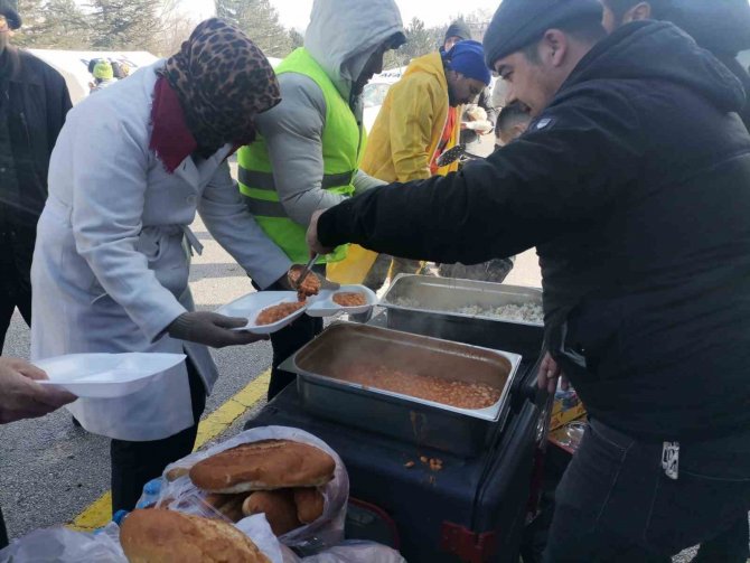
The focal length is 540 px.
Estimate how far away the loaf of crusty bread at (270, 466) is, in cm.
128.7
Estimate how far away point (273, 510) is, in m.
1.284
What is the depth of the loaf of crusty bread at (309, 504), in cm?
130.7
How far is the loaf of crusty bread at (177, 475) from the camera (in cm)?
141.8
